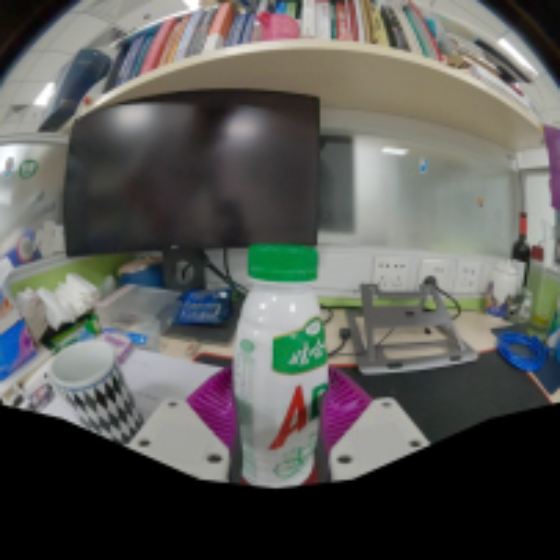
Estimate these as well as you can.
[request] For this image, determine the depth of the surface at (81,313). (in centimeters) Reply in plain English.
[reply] Its depth is about 33.8 centimetres.
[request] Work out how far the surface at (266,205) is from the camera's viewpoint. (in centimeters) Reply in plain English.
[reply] Close to 46.1 centimetres.
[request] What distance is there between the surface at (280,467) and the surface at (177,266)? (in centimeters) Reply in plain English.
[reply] It's about 49.9 centimetres.
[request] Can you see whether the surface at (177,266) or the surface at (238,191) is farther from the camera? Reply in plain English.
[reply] I'd go with the surface at (177,266).
